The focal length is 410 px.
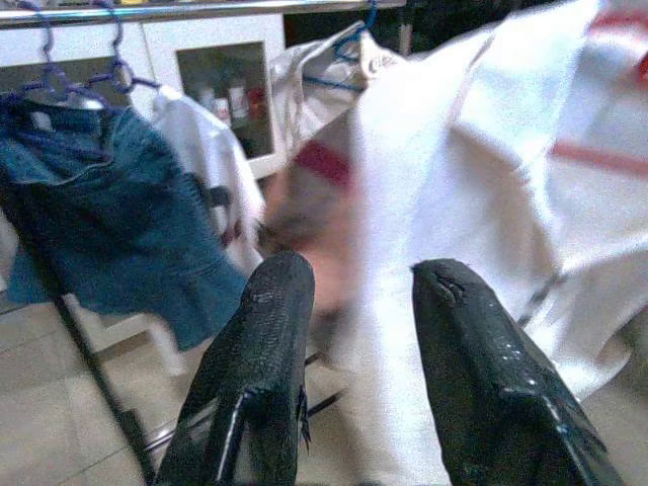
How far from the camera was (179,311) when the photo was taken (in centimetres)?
63.2

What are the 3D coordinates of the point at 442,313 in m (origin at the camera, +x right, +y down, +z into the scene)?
(0.021, 0.013, 0.075)

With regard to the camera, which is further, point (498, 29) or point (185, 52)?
point (185, 52)

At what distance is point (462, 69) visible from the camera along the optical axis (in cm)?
20.2

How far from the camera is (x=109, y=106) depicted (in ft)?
1.740

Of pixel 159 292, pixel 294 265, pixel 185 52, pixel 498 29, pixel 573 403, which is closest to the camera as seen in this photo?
pixel 573 403

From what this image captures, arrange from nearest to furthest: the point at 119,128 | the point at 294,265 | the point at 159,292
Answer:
the point at 294,265 < the point at 119,128 < the point at 159,292

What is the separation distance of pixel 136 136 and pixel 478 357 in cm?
50.4

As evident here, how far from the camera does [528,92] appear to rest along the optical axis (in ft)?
0.652

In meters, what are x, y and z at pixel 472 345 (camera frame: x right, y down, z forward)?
(0.024, 0.017, 0.067)

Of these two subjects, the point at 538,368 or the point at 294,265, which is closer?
the point at 538,368

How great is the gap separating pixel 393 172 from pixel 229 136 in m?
0.380

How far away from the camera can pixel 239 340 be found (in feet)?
0.217

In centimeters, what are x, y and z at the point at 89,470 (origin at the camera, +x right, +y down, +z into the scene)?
(-53.9, 50.7, 90.8)

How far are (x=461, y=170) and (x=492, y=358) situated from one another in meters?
0.166

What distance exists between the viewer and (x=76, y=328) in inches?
25.38

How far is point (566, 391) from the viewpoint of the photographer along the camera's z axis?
0.197 ft

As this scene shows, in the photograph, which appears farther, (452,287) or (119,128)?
(119,128)

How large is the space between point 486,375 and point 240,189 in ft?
1.754

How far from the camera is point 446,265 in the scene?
88 mm

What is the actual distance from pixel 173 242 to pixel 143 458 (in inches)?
22.23

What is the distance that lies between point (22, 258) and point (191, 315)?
0.259m

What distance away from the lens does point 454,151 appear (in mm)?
200
